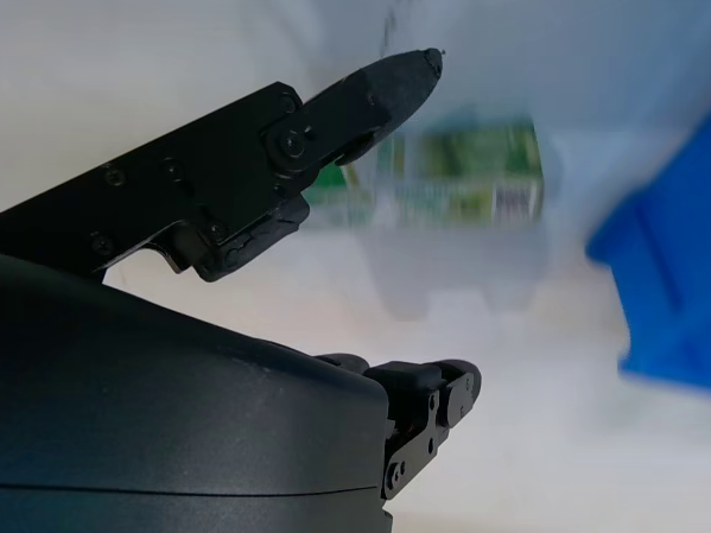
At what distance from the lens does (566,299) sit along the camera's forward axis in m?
0.28

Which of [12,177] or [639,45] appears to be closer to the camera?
[639,45]

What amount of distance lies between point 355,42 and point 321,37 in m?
0.02

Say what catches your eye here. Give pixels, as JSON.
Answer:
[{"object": "green box", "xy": [465, 175]}]

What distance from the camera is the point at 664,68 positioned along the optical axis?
0.636 ft

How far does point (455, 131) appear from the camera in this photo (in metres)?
0.22

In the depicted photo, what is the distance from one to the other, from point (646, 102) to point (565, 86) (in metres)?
0.04

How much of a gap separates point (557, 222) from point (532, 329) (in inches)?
3.38

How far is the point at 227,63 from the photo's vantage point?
22.0 centimetres

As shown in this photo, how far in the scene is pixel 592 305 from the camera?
0.919 feet

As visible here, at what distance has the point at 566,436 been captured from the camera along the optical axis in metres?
0.37

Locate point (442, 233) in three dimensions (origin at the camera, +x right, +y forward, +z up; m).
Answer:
(0.048, 0.257, 0.018)

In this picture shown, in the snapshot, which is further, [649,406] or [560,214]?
[649,406]

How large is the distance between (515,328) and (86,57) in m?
0.29

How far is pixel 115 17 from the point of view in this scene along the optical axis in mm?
214

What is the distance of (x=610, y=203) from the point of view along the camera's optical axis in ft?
0.78

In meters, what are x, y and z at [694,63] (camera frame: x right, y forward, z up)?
(0.141, 0.191, 0.084)
